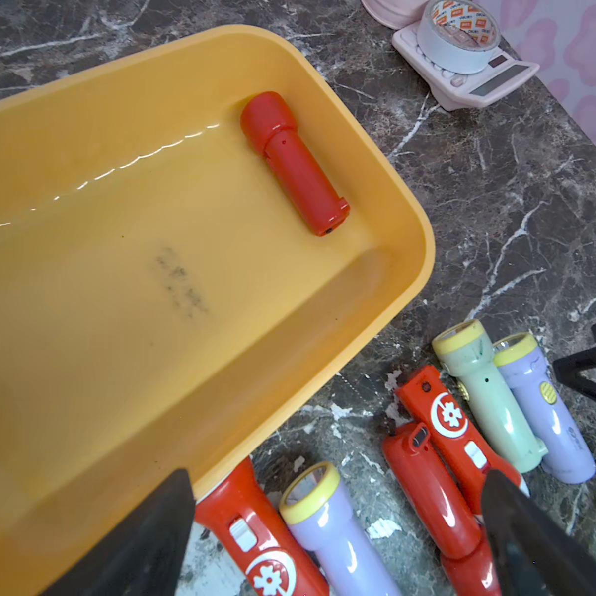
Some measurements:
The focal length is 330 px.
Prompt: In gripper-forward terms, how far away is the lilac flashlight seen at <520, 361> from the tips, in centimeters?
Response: Estimated 16.5 cm.

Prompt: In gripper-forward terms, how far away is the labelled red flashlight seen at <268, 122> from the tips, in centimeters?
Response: Approx. 25.8 cm.

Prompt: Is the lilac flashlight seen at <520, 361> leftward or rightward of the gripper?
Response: Right, as far as I can tell.

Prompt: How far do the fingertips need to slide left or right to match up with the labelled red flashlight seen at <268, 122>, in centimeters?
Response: Maybe 6.0 cm to the left.

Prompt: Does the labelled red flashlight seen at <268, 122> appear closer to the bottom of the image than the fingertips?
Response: No.

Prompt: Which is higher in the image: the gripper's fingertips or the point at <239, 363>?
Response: In the image, the point at <239, 363> appears higher than the gripper's fingertips.

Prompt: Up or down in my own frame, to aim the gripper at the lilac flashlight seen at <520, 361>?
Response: It's down.

